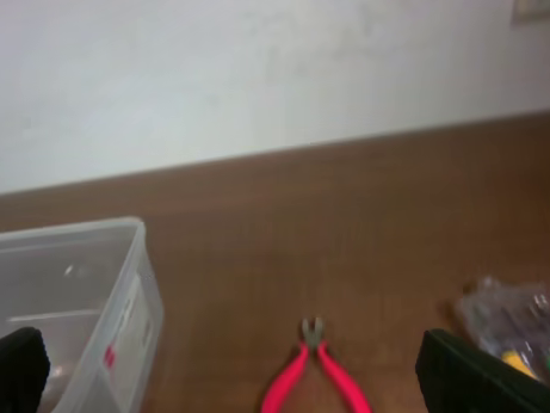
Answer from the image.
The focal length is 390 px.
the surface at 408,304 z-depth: 33 cm.
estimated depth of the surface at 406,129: 62 cm.
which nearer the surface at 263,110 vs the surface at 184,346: The surface at 184,346.
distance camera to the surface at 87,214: 54 cm.
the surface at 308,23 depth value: 54 cm.
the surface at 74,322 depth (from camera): 36 cm.
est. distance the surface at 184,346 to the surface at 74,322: 12 cm.
